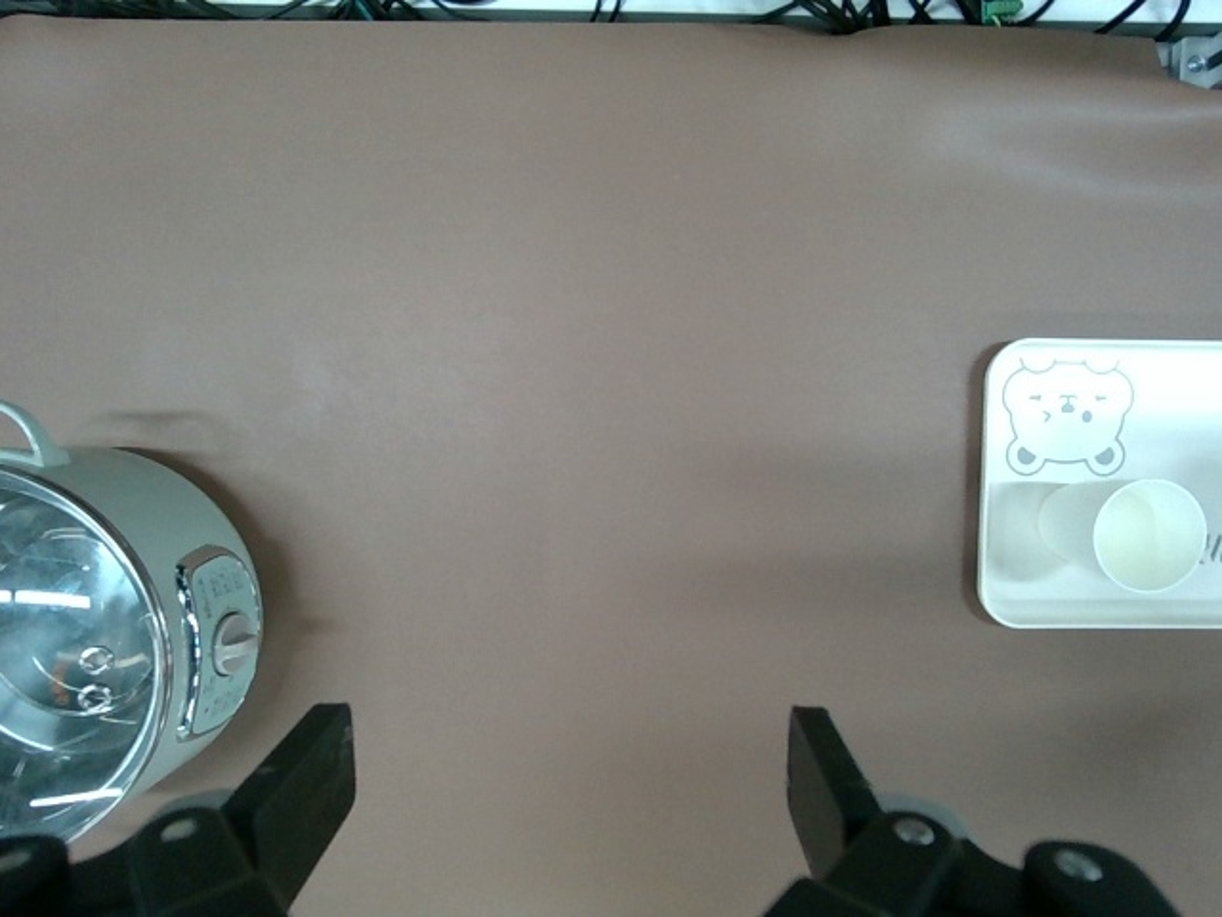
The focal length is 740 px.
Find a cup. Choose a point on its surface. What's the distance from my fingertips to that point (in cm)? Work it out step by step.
Where the fingertips would meet: pixel (570, 746), depth ≈ 16.4 cm
Cup: pixel (1135, 530), depth ≈ 49.9 cm
Ahead = object depth − fingertip depth = 49.9 − 16.4 = 33.5 cm
Right of the fingertips ≈ 36.3 cm
Down from the fingertips ≈ -1.9 cm
Straight-line distance = √(ahead² + right² + down²) = √(33.5² + 36.3² + (-1.9)²) = 49.4 cm
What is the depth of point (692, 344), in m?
0.563
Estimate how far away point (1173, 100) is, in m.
0.560
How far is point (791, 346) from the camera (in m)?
0.564
